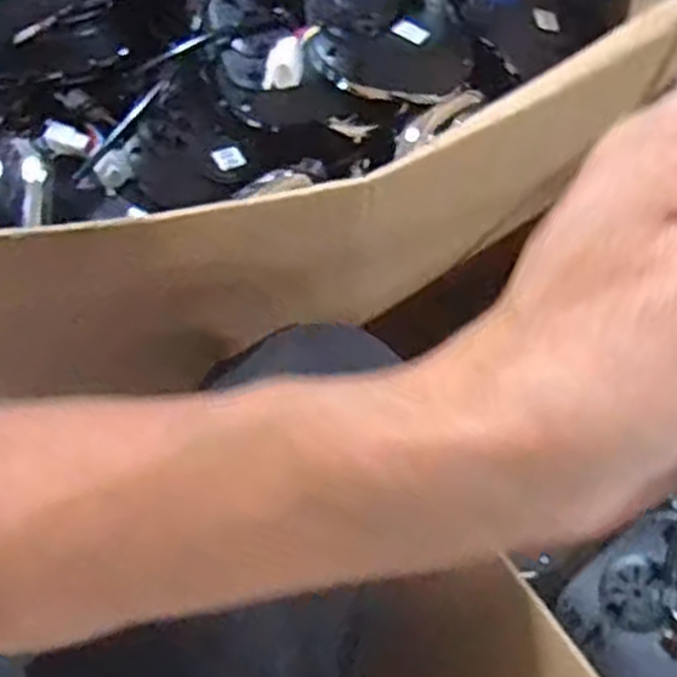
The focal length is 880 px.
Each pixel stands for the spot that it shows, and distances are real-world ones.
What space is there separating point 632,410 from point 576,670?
31.6 cm

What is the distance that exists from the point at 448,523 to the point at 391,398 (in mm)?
31

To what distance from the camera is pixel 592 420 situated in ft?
0.570

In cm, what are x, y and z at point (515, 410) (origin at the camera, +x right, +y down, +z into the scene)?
(3.7, 1.5, 18.4)

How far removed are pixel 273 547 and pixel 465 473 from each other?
0.230 feet

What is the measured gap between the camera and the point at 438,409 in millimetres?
196

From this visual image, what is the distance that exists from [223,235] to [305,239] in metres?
0.040

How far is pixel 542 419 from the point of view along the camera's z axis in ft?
0.586

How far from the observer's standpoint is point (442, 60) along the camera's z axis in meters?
0.585

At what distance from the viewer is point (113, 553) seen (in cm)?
24.3

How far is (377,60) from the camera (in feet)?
1.878

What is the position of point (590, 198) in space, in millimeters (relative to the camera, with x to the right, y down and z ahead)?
(54, -30, 186)

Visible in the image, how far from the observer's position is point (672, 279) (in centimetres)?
17.0

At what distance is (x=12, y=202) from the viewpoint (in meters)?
0.574

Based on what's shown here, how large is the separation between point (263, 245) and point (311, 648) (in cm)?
18.7

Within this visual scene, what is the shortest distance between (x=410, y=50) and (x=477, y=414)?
1.444 ft

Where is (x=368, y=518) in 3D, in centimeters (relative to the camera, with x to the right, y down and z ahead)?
(0.7, 4.2, 21.0)

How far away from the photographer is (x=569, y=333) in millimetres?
181
